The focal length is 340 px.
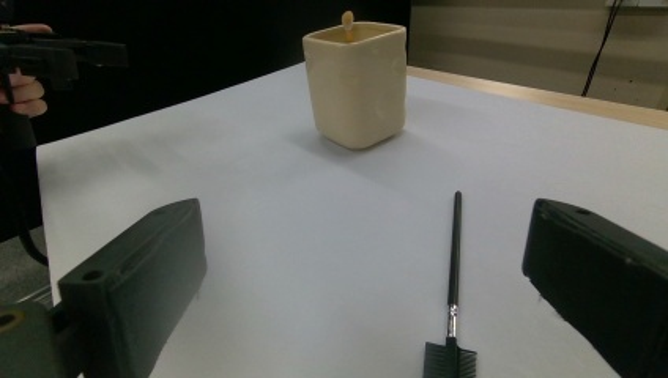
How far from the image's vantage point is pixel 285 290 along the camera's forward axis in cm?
22.3

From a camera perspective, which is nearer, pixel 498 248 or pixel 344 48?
pixel 498 248

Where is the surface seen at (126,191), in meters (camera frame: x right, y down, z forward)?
(-0.212, 0.003, 0.349)

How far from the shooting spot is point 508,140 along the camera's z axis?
34.3 cm

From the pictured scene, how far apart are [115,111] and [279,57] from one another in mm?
499

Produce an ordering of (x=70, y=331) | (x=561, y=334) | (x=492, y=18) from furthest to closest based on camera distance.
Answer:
(x=492, y=18) → (x=561, y=334) → (x=70, y=331)

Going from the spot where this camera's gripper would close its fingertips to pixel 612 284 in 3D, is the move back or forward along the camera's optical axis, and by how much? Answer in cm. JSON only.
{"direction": "back", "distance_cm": 4.5}

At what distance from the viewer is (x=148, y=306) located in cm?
6.1

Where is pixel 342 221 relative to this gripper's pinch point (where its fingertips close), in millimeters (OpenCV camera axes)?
(-1, 20, 161)

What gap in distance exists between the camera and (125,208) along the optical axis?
12.68 inches

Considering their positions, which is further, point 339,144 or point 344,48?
point 339,144

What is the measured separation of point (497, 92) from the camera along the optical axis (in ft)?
1.601

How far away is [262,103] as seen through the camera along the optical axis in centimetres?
51.3

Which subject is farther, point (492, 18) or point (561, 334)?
point (492, 18)

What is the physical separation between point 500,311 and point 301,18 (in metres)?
1.108

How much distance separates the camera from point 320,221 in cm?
27.6

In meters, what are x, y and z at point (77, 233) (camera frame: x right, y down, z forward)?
(-0.224, 0.040, 0.298)

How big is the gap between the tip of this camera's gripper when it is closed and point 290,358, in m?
0.117

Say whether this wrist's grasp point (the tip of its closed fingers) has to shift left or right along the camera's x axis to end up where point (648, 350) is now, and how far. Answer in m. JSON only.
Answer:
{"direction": "right", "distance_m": 0.048}

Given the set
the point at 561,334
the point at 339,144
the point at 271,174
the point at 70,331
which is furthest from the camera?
the point at 339,144

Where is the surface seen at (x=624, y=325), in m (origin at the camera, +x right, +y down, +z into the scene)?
(0.056, 0.026, 0.066)

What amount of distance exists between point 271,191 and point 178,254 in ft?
0.823

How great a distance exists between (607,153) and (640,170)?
32 millimetres

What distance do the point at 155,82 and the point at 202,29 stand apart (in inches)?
7.53

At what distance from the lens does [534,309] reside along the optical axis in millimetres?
191

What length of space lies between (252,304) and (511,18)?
1.476 metres

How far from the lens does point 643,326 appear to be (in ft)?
0.202
